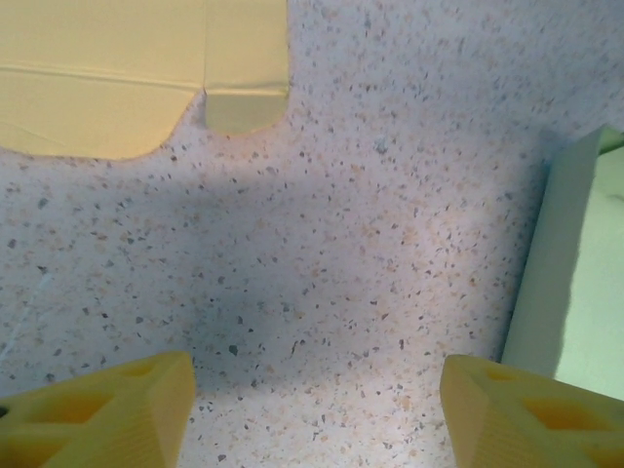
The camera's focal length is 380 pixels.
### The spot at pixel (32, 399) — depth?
67 mm.

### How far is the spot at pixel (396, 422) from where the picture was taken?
160 mm.

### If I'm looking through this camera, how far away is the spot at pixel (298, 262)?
167 mm.

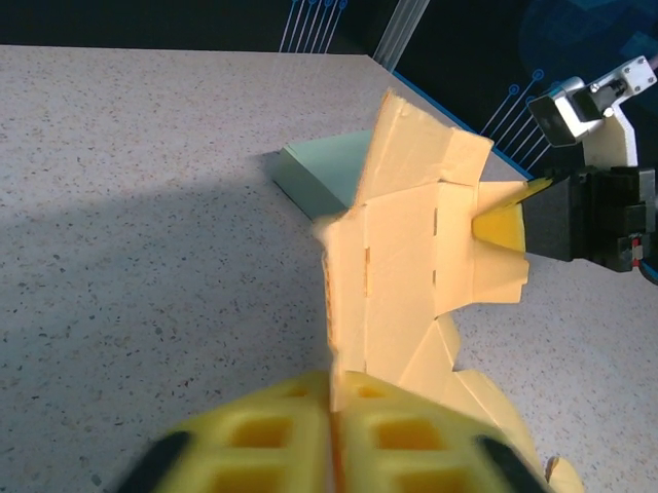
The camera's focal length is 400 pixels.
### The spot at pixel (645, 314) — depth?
516 mm.

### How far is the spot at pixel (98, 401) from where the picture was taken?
212 mm.

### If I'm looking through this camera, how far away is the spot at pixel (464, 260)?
305 mm.

